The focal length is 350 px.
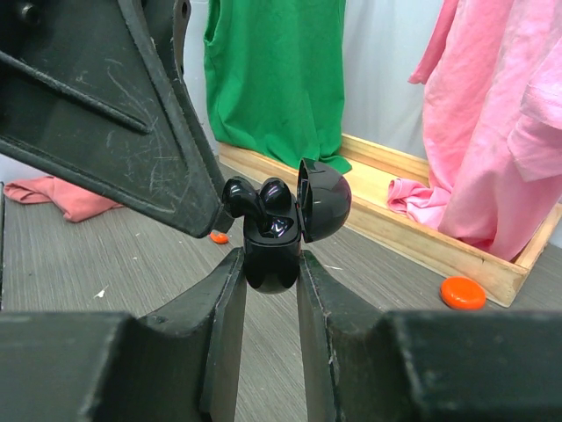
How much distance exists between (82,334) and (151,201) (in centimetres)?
7.6

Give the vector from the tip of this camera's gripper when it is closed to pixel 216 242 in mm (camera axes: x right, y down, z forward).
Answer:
(-84, 21, 347)

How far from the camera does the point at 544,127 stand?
28.6 centimetres

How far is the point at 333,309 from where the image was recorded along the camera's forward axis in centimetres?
8.1

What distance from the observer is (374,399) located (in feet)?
0.14

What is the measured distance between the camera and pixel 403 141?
0.74 metres

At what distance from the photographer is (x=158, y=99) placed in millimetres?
104

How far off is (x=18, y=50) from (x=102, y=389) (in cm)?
10.7

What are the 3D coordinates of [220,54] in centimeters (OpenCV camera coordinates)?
(-9.6, -27.6, 59.2)

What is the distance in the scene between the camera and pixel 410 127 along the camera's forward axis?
71.8 centimetres

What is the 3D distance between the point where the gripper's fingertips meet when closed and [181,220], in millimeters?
54

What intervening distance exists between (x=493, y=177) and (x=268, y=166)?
362mm

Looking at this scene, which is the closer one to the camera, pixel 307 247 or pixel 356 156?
pixel 307 247

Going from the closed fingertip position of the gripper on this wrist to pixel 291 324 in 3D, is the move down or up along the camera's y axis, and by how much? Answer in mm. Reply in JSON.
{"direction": "down", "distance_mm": 103}

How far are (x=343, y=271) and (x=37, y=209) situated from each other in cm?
50.0

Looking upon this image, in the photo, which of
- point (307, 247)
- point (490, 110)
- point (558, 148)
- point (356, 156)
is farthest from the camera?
point (356, 156)

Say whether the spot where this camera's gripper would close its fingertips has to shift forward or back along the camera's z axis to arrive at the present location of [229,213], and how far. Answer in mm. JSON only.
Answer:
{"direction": "back", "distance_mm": 32}

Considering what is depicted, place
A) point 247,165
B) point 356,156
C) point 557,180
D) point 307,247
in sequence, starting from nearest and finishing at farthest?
point 557,180 → point 307,247 → point 247,165 → point 356,156

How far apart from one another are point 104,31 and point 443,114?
0.57 m

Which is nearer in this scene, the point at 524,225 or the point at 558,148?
the point at 558,148

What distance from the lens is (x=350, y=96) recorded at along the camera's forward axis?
2.695ft

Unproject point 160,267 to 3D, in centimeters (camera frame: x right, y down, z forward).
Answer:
(-15.2, 6.9, 45.0)

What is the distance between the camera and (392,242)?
1.608 feet

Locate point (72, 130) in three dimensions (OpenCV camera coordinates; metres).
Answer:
(-0.060, -0.025, 0.101)

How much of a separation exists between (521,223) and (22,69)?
0.45 metres

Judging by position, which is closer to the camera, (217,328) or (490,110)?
(217,328)

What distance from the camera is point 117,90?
0.335ft
